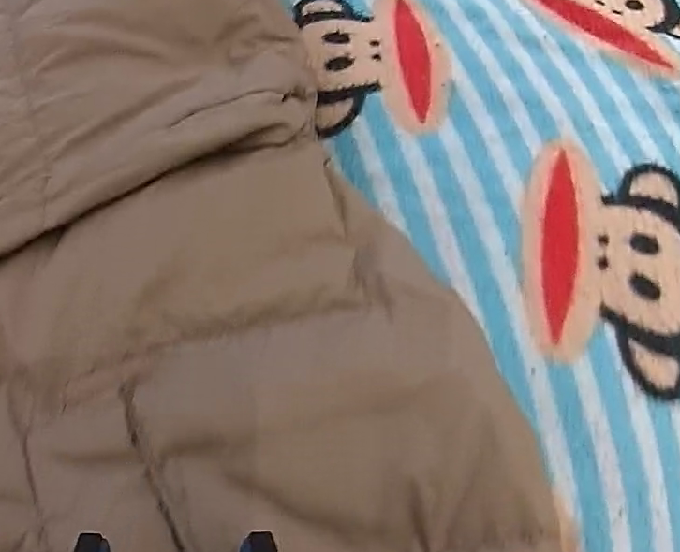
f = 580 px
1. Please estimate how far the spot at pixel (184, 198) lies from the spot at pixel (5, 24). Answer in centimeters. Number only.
14.1
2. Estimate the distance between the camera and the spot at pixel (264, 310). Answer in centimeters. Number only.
15.5
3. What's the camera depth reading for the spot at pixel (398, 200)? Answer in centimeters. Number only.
19.7
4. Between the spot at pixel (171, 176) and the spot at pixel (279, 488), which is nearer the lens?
spot at pixel (279, 488)
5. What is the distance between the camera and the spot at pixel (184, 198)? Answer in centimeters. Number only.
16.9
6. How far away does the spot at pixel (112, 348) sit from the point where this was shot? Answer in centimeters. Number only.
15.4
